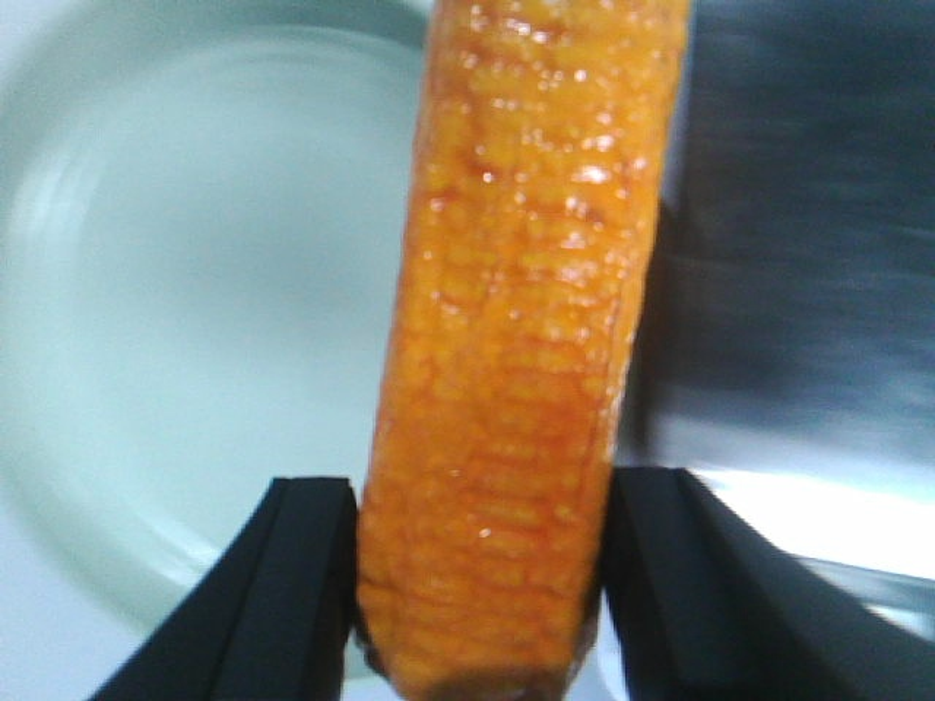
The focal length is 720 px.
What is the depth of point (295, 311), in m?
0.213
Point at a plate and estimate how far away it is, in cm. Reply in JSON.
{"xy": [177, 292], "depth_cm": 21.9}
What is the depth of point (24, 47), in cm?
19.7
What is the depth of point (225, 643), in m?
0.077
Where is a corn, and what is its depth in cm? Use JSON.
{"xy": [526, 336], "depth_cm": 9.5}
